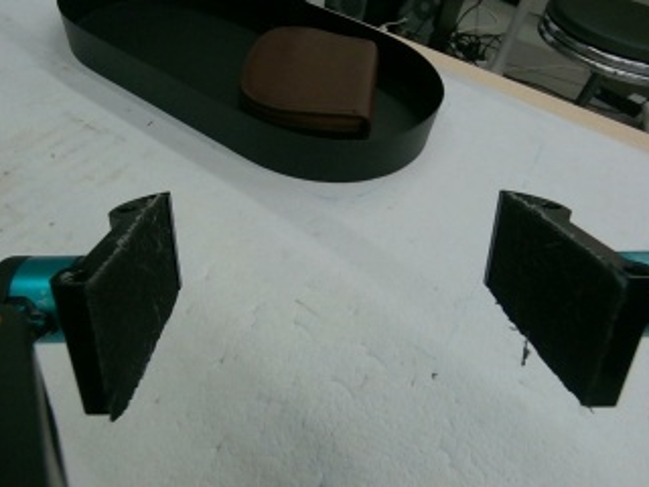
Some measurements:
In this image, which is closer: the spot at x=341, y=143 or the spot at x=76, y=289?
spot at x=76, y=289
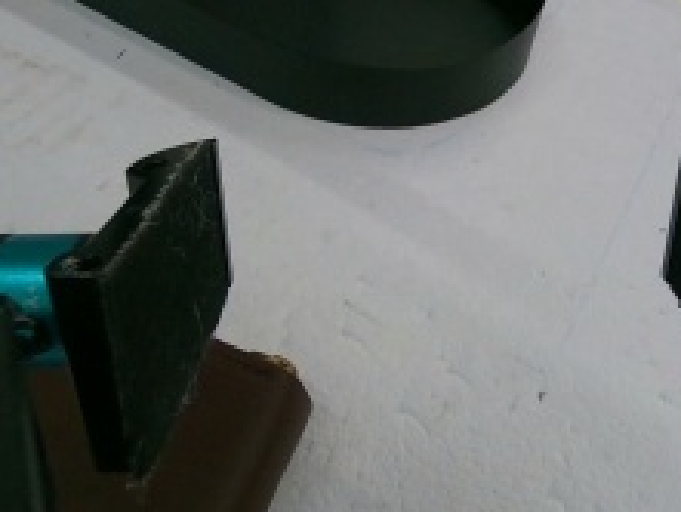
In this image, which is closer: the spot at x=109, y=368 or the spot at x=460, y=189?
spot at x=109, y=368
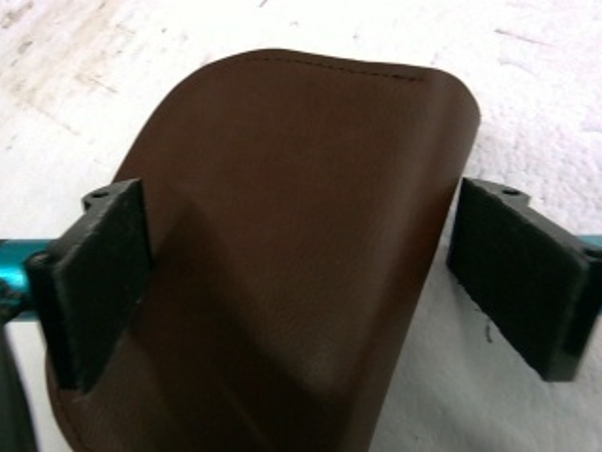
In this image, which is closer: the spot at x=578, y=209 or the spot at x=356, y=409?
spot at x=356, y=409
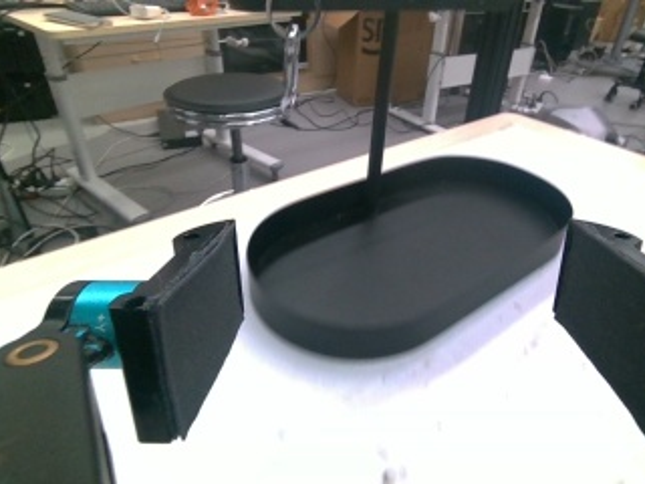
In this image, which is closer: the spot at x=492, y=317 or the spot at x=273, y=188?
spot at x=492, y=317
